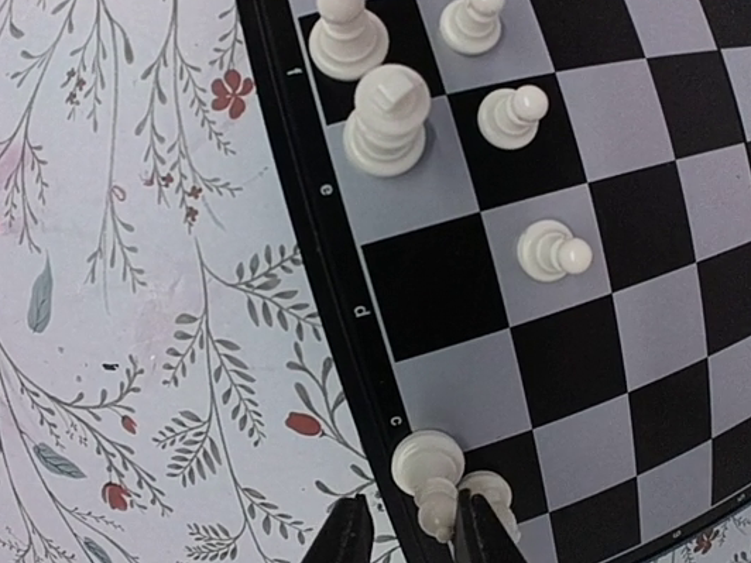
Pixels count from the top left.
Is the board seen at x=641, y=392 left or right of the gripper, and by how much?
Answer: Looks like 2.8 inches right.
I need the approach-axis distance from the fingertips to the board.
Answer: 1.5 inches or so.
